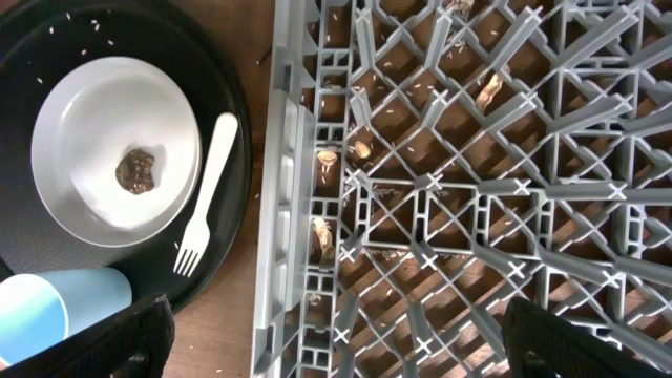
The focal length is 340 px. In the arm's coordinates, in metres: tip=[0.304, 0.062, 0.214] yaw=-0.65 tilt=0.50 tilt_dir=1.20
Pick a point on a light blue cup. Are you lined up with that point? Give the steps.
Light blue cup: at (36, 294)
Going straight down, the gripper lands at: (368, 240)
Gap right in the image ≈ -0.287 m
Gap up in the image ≈ -0.051 m
Image right, in the arm's axes = (cos(yaw), sin(yaw)) = (cos(-0.65), sin(-0.65)) = (0.796, -0.605)
Image up, in the arm's axes = (-sin(yaw), cos(yaw)) = (0.605, 0.796)
Move = gap right × image right + gap up × image up = -0.287 × (0.796, -0.605) + (-0.051) × (0.605, 0.796) = (-0.259, 0.133) m
Goal = tip + move = (0.304, 0.062) + (-0.259, 0.133) = (0.045, 0.195) m
Length of the move = √((-0.259)² + 0.133²) = 0.291 m
Lined up (within 0.02 m)? 0.291 ≥ 0.02, so no
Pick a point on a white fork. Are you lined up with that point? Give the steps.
White fork: at (196, 232)
Going straight down, the gripper lands at: (368, 240)
Gap right in the image ≈ -0.165 m
Gap up in the image ≈ 0.003 m
Image right, in the arm's axes = (cos(yaw), sin(yaw)) = (cos(-0.65), sin(-0.65)) = (0.796, -0.605)
Image up, in the arm's axes = (-sin(yaw), cos(yaw)) = (0.605, 0.796)
Move = gap right × image right + gap up × image up = -0.165 × (0.796, -0.605) + 0.003 × (0.605, 0.796) = (-0.130, 0.102) m
Goal = tip + move = (0.304, 0.062) + (-0.130, 0.102) = (0.174, 0.164) m
Length of the move = √((-0.130)² + 0.102²) = 0.165 m
Lined up (within 0.02 m)? 0.165 ≥ 0.02, so no
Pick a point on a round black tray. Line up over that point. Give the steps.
Round black tray: at (148, 32)
Going straight down, the gripper lands at: (368, 240)
Gap right in the image ≈ -0.228 m
Gap up in the image ≈ 0.207 m
Image right, in the arm's axes = (cos(yaw), sin(yaw)) = (cos(-0.65), sin(-0.65)) = (0.796, -0.605)
Image up, in the arm's axes = (-sin(yaw), cos(yaw)) = (0.605, 0.796)
Move = gap right × image right + gap up × image up = -0.228 × (0.796, -0.605) + 0.207 × (0.605, 0.796) = (-0.056, 0.303) m
Goal = tip + move = (0.304, 0.062) + (-0.056, 0.303) = (0.248, 0.365) m
Length of the move = √((-0.056)² + 0.303²) = 0.308 m
Lined up to begin with (within 0.02 m)? 0.308 ≥ 0.02, so no
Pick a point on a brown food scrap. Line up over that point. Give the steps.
Brown food scrap: at (133, 179)
Going straight down, the gripper lands at: (368, 240)
Gap right in the image ≈ -0.232 m
Gap up in the image ≈ 0.054 m
Image right, in the arm's axes = (cos(yaw), sin(yaw)) = (cos(-0.65), sin(-0.65)) = (0.796, -0.605)
Image up, in the arm's axes = (-sin(yaw), cos(yaw)) = (0.605, 0.796)
Move = gap right × image right + gap up × image up = -0.232 × (0.796, -0.605) + 0.054 × (0.605, 0.796) = (-0.152, 0.183) m
Goal = tip + move = (0.304, 0.062) + (-0.152, 0.183) = (0.152, 0.245) m
Length of the move = √((-0.152)² + 0.183²) = 0.238 m
Lined up to begin with (within 0.02 m)? 0.238 ≥ 0.02, so no
